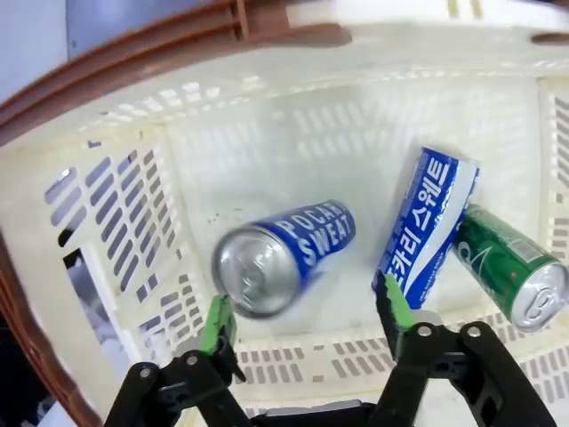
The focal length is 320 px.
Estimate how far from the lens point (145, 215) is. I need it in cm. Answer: That's 23.2 cm.
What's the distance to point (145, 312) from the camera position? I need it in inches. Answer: About 8.3 in from the camera.
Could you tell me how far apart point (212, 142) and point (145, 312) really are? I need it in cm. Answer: Best guess: 15.2 cm.
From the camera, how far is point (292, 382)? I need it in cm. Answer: Maybe 26.2 cm.
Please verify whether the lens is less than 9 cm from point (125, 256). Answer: no
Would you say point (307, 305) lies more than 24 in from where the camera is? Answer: no
